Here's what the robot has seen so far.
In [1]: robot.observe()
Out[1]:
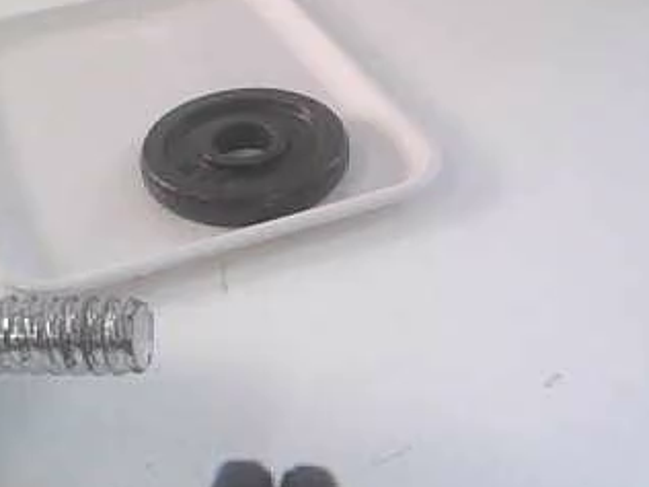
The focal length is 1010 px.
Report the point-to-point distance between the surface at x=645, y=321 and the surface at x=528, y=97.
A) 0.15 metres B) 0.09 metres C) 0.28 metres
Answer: A) 0.15 metres
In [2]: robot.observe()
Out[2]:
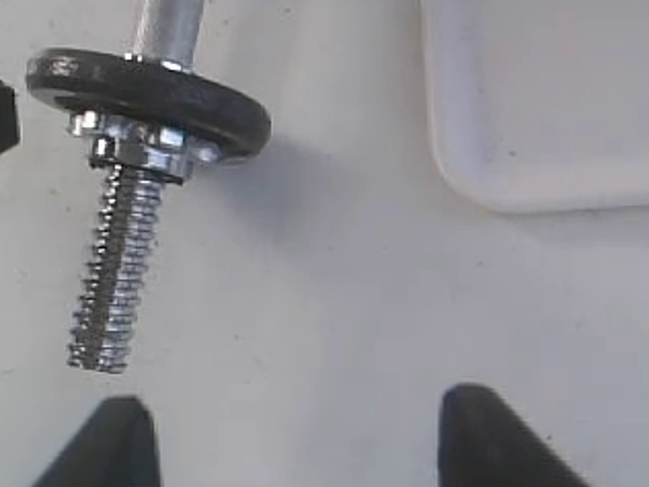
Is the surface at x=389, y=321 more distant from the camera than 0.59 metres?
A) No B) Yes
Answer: A) No
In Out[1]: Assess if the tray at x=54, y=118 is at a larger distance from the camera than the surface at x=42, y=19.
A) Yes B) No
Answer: B) No
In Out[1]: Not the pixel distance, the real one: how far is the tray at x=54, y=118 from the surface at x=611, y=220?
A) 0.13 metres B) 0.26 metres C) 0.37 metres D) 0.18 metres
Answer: B) 0.26 metres
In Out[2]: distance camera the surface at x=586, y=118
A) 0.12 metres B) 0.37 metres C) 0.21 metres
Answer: B) 0.37 metres
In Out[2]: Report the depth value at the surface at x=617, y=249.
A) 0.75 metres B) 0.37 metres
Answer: B) 0.37 metres
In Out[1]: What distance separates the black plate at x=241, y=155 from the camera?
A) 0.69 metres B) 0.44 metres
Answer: B) 0.44 metres
